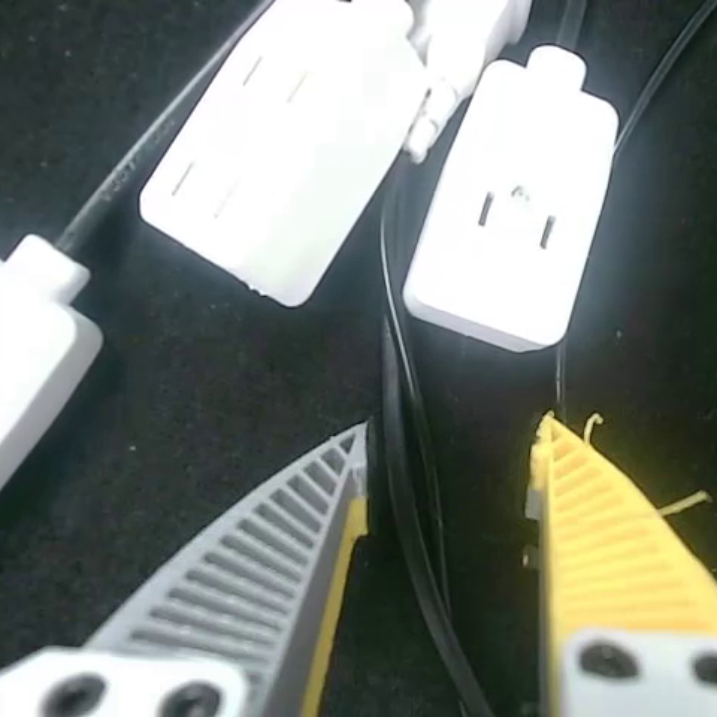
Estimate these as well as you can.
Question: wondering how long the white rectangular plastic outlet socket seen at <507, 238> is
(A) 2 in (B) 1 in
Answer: (A) 2 in

